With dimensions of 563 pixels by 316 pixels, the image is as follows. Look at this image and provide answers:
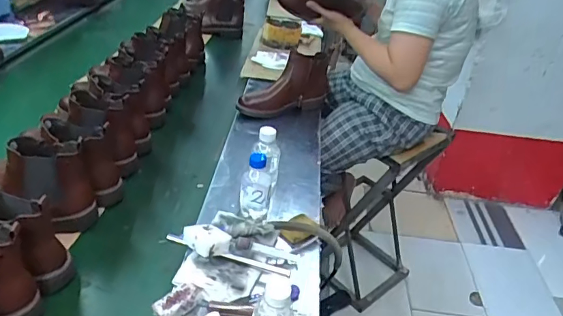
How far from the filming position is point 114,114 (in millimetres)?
890

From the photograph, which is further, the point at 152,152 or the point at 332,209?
the point at 332,209

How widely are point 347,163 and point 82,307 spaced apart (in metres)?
0.786

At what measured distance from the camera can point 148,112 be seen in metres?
1.099

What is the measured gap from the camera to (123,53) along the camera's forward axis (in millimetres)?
1188

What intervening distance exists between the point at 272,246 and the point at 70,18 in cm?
163.5

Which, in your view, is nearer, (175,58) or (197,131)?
(197,131)

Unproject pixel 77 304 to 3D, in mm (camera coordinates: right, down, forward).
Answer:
(-328, 235, 708)

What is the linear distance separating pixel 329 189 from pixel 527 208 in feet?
4.937

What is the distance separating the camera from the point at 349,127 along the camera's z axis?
1.241 metres

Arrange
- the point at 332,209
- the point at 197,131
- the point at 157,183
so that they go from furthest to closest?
the point at 332,209 → the point at 197,131 → the point at 157,183

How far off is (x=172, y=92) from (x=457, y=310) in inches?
54.20

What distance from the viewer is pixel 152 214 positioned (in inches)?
35.59

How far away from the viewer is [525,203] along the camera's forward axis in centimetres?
243.0

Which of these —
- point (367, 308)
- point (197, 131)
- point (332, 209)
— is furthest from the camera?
point (367, 308)

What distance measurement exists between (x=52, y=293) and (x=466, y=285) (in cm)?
166.7

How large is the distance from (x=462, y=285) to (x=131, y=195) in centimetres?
149.3

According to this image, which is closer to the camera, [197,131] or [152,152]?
[152,152]

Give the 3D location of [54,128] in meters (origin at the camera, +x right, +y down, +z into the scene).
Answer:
(-0.427, -0.056, 0.827)

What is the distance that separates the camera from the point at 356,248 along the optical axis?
1.944 meters

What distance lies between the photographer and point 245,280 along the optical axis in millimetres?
695

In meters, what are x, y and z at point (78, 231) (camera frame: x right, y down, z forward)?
(-0.380, 0.138, 0.823)

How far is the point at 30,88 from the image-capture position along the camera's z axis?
1.480 metres
